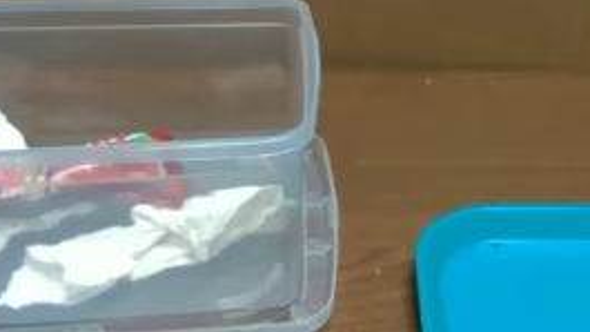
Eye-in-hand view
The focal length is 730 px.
Depth of the spot at <419, 21> minus depth of the spot at <508, 183>, in mm?
I'd say 145 mm.
Has the spot at <553, 266> got more than 500 mm of space between it and the camera? Write 1 for yes and 0 for no.
0
Camera-to-spot at <317, 261> range, in mm?
Roughly 383 mm.
camera to the spot at <263, 21> distance pls
Measure in mm.
Looks like 426 mm.
Compute the depth of the spot at <424, 268> in camera coordinates. Measure in mm.
It's roughly 357 mm from the lens.
